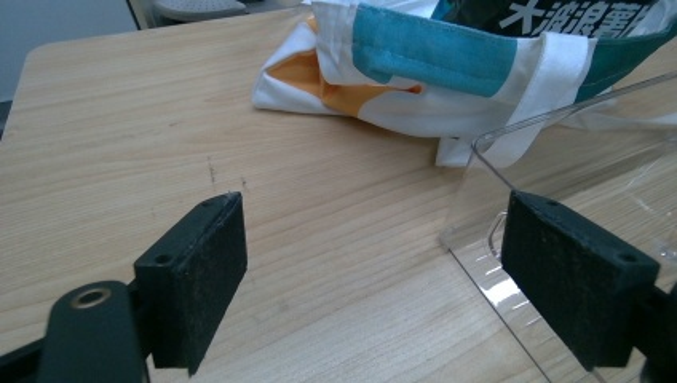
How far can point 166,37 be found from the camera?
41.1cm

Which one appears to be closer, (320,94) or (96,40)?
(320,94)

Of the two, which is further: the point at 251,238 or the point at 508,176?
the point at 508,176

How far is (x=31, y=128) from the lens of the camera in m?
0.293

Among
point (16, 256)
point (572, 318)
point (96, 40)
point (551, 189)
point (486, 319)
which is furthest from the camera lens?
point (96, 40)

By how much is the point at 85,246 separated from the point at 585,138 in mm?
391

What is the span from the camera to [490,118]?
0.224 meters

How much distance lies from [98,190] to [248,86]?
0.531ft

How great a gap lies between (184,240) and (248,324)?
0.131 metres

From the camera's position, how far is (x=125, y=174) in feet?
0.852

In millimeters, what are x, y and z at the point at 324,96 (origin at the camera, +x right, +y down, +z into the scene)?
(-12, -80, 291)

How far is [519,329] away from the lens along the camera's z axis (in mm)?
189

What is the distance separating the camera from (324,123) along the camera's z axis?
305 mm

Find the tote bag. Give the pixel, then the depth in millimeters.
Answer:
(446,72), 195 millimeters

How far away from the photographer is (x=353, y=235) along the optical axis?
228 mm

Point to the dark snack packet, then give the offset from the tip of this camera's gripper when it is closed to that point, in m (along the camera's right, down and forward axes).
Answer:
(559,16), offset (0.125, -0.115, 0.097)

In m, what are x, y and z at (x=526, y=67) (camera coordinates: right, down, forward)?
(0.102, -0.067, 0.187)

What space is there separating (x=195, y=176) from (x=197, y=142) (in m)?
0.039

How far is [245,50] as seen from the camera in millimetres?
392
